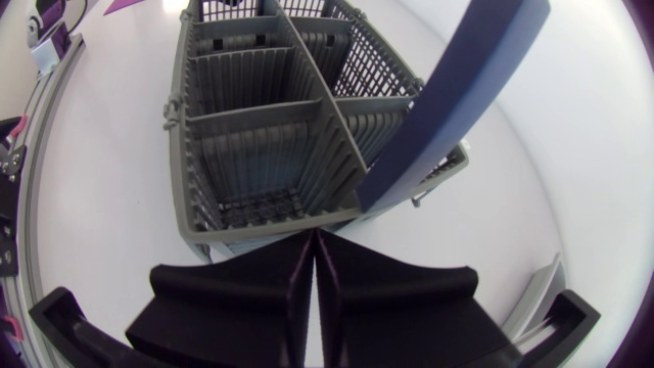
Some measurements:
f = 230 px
Input: what is distance of pixel (277,42) to the camera
Reply in plain English.
Output: Around 16.2 centimetres.
Input: Any idea how far pixel (171,258) is from pixel (430,223)? Reply in plain English.
Output: About 25.9 centimetres.
Input: I want to know how far pixel (313,115) is from pixel (277,42). Reply in plain English.
Output: Approximately 8.7 centimetres.
Input: Range to pixel (441,336)? Reply in plain English.
Output: Estimated at 3.0 centimetres.
Input: Say the depth of pixel (430,223). Reply in plain English.
Output: It's about 23.2 centimetres away.
